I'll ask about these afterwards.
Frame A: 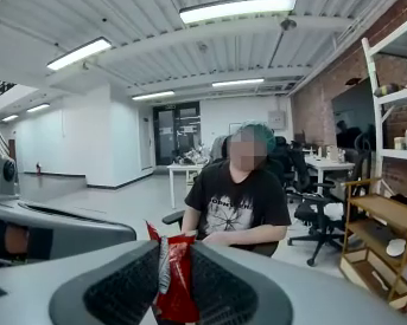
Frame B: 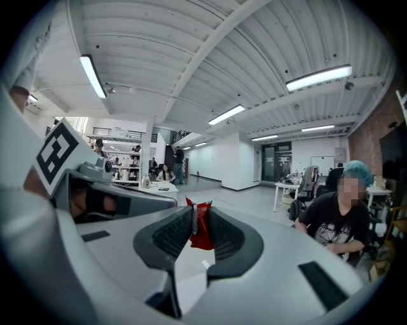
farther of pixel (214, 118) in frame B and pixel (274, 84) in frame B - Pixel (214, 118) in frame B.
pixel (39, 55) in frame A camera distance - 2.09 m.
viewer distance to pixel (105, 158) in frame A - 4.25 m.
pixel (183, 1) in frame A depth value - 1.72 m.
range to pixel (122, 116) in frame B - 2.57 m.
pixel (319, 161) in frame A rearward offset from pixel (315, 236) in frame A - 1.17 m.
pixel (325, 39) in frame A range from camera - 2.55 m.
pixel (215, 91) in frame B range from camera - 1.97 m.
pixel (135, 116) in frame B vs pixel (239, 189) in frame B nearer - Pixel (135, 116) in frame B.
